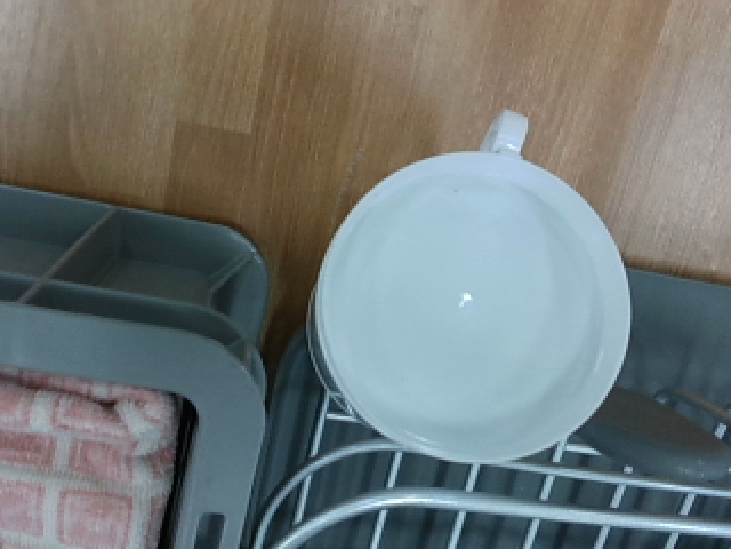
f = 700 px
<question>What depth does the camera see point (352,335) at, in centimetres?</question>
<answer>About 14.9 cm</answer>
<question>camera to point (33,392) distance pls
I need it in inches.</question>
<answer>About 6.3 in</answer>
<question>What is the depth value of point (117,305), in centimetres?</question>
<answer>About 17.4 cm</answer>
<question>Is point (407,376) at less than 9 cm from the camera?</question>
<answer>No</answer>
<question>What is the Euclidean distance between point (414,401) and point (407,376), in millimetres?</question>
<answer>About 6 mm</answer>
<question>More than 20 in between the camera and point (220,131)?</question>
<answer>No</answer>
